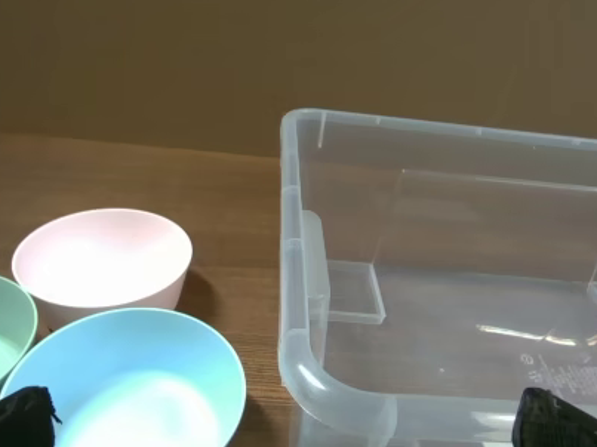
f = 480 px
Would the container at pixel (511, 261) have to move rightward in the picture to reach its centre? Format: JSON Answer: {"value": "no"}
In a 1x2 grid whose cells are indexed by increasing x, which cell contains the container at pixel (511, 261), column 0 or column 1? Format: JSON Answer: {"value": "column 1"}
